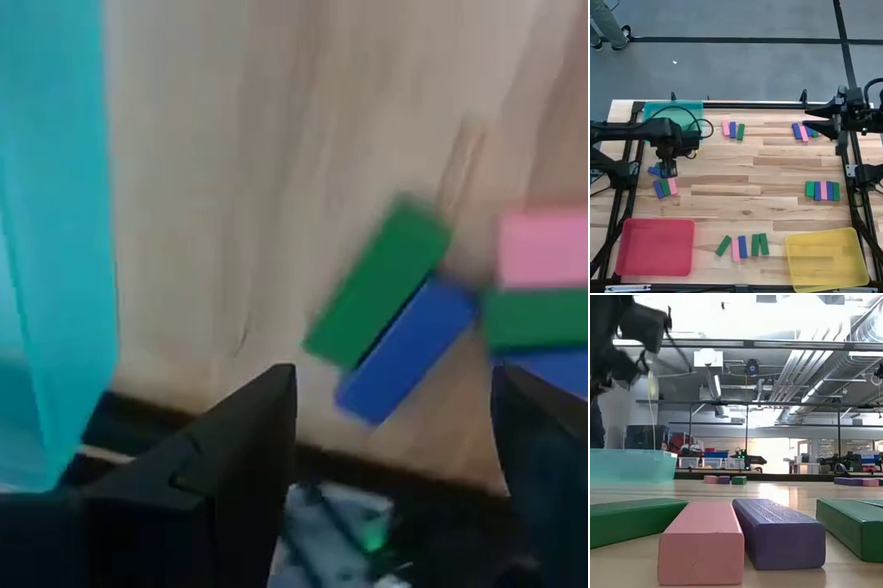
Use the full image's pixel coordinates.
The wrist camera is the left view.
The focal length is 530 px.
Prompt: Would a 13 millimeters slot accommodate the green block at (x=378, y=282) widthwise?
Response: no

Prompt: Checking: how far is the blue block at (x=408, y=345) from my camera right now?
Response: Around 217 millimeters.

